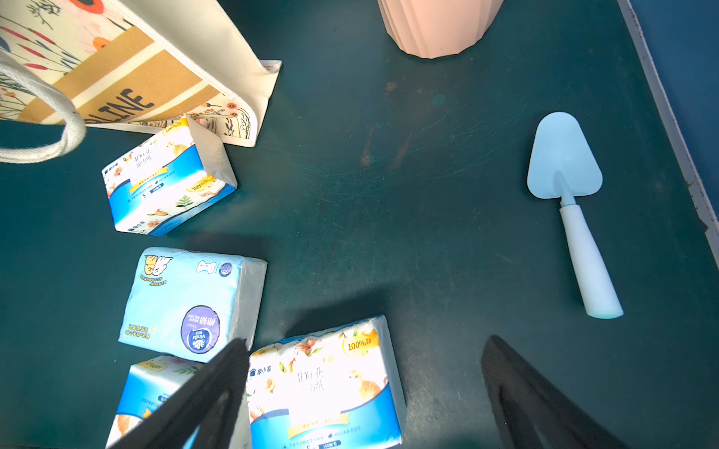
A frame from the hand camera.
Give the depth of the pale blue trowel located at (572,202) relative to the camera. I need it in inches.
10.7 in
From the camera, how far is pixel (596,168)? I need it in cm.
27.9 cm
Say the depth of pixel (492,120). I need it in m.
0.323 m
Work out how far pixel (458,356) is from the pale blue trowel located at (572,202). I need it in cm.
19.7 cm
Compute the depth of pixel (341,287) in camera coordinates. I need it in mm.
308 mm
